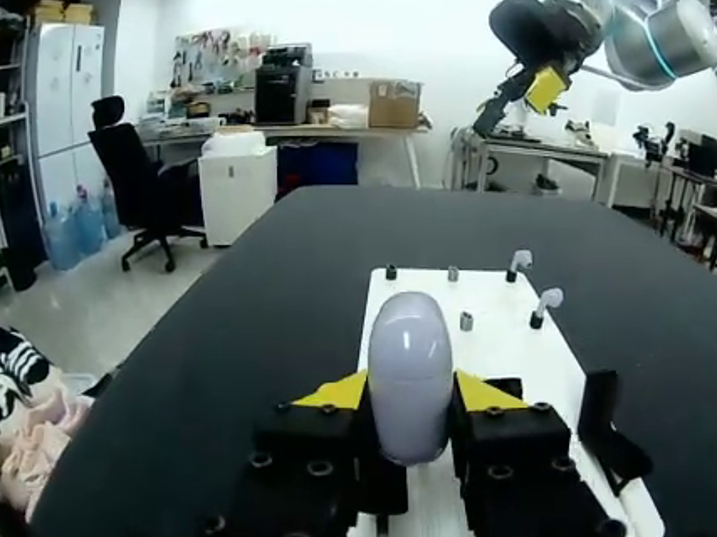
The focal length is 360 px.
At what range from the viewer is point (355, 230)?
0.488 m

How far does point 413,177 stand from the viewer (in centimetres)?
274.7

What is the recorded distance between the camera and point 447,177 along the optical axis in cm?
300.4

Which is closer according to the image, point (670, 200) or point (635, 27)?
point (635, 27)

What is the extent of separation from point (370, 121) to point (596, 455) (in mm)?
2450

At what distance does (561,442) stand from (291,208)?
55.4 cm

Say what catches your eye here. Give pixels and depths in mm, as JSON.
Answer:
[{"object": "case", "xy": [410, 373], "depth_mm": 89}]

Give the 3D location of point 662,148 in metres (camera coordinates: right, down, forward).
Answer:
(2.516, -0.983, 2.030)

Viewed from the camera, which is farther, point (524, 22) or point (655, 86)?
point (655, 86)

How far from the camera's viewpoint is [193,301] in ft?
1.060

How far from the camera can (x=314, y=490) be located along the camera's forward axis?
6.4 cm

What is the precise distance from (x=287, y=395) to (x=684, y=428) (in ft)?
0.897

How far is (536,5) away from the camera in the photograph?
261 millimetres

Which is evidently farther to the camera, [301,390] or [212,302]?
[212,302]

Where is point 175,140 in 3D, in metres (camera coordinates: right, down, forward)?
(-1.572, -1.013, 2.547)

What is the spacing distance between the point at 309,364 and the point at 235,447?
0.281ft

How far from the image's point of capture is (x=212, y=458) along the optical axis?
17.2 centimetres

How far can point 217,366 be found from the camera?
244 mm
